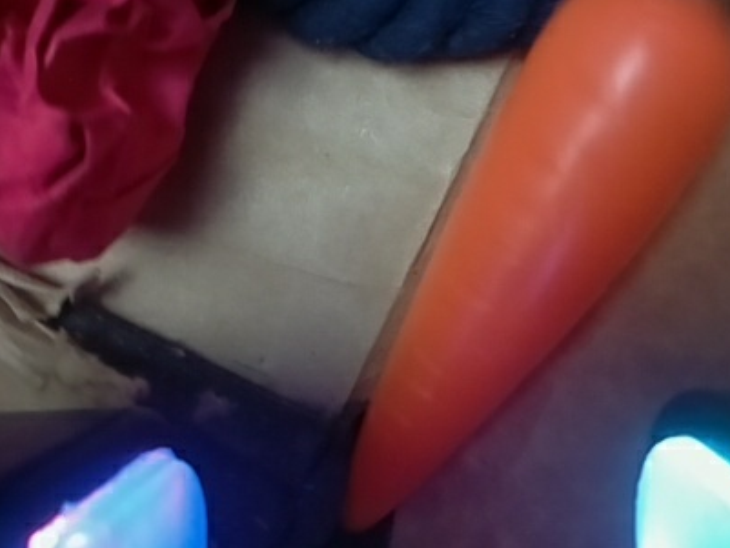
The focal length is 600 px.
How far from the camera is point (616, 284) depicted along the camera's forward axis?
10.0 centimetres

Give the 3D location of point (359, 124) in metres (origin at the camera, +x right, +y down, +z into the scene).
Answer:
(-0.001, -0.026, 0.103)

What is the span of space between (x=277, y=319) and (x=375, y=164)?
0.104 feet

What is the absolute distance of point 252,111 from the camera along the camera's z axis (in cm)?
10.3

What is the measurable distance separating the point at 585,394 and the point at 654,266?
25 mm

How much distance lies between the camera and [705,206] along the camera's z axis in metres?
0.100

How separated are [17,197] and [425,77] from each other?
0.066m

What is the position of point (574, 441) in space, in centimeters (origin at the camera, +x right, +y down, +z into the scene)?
(3.6, 2.9, 10.2)

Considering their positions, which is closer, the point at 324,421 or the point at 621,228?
the point at 621,228

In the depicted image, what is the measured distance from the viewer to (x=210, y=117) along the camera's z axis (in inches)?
4.05

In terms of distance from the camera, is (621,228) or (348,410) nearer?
(621,228)

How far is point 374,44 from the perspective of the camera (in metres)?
0.093

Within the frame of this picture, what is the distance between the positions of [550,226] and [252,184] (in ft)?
0.166

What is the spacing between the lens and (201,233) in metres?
0.104

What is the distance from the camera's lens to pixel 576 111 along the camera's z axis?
0.081 m

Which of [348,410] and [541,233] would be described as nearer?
[541,233]

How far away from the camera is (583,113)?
8.1 centimetres

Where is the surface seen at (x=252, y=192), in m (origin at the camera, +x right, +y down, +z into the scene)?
(-0.019, -0.014, 0.104)

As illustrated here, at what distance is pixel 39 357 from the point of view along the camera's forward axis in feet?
0.320

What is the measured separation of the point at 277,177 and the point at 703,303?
0.077 m
